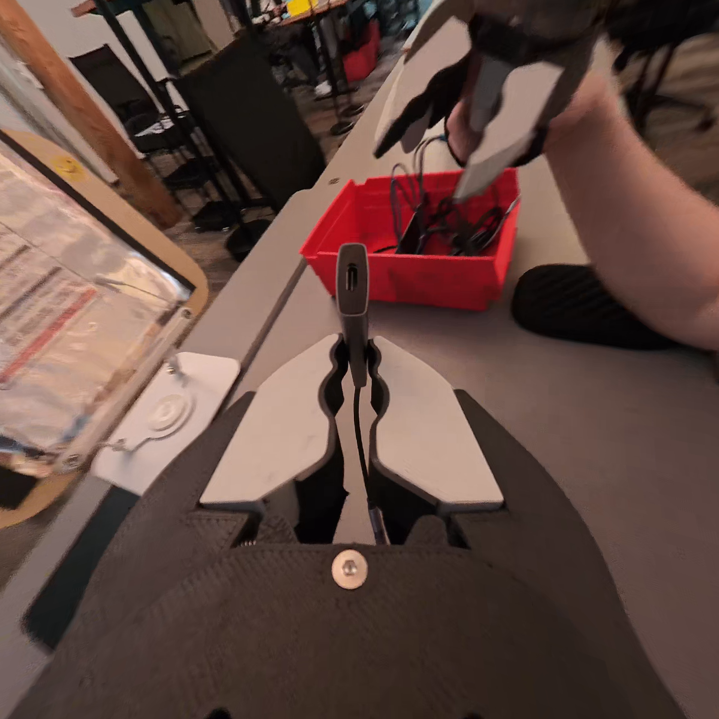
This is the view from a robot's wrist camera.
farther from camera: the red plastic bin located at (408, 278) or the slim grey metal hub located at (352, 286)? The more distant is the red plastic bin.
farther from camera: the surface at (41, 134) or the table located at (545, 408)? The more distant is the surface at (41, 134).
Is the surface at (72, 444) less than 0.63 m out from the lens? yep
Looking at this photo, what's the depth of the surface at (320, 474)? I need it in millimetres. About 70 mm.
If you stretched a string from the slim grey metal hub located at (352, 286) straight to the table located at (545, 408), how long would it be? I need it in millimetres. Roughly 337 mm.
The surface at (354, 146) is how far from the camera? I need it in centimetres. Approximately 98.1 cm.
